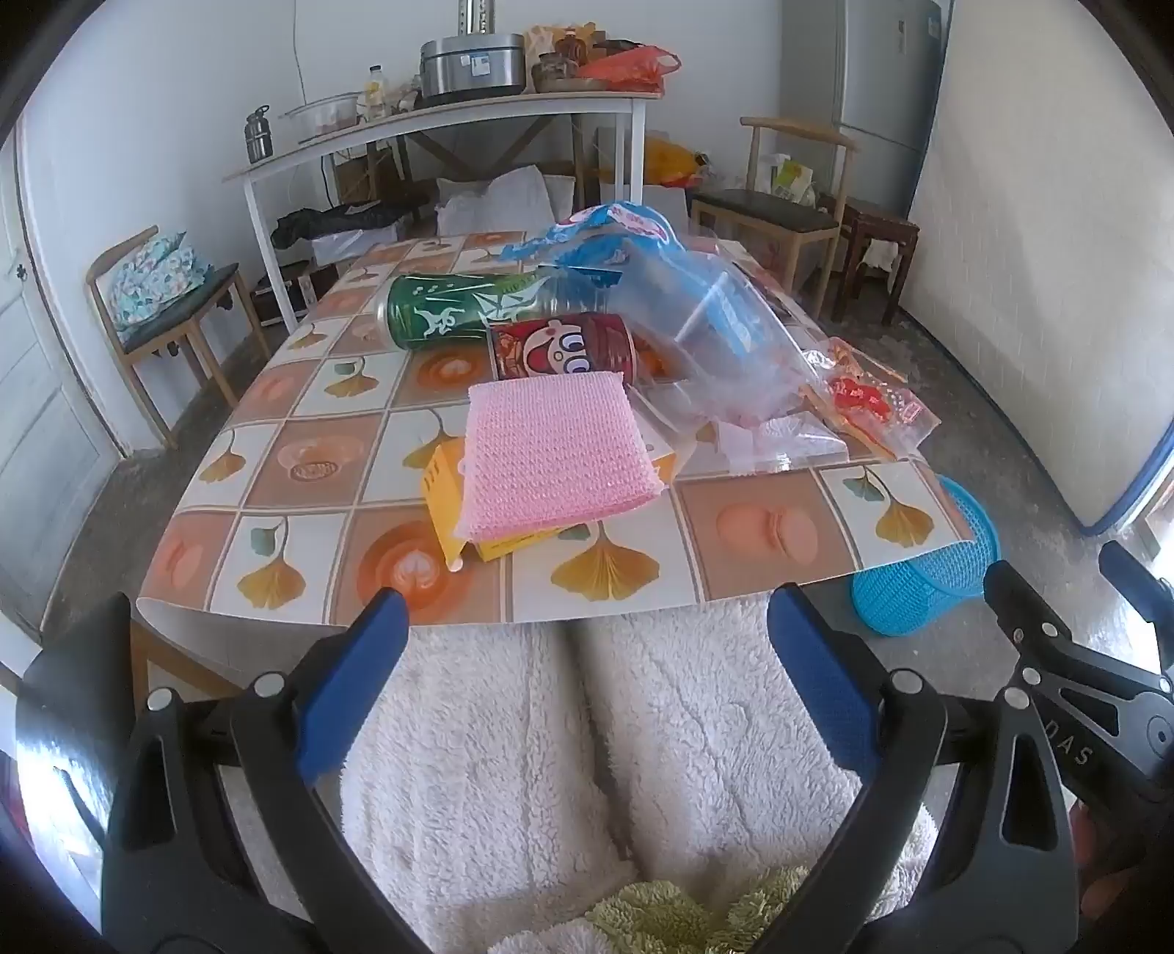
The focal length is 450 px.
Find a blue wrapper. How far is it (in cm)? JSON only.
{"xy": [595, 235], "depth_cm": 25.0}
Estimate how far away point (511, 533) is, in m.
0.186
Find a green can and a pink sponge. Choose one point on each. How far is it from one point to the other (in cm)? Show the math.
Green can: at (448, 309), depth ≈ 34.3 cm
Pink sponge: at (555, 452), depth ≈ 19.9 cm
Gap across the image ≈ 16.0 cm
Depth gap = 34.3 - 19.9 = 14.4 cm
Total distance = √(gap across the image² + depth gap²) = √(16.0² + 14.4²) = 21.5 cm
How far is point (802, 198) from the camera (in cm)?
153.9
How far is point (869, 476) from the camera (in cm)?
26.5
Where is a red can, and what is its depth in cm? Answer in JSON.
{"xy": [562, 346], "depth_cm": 27.3}
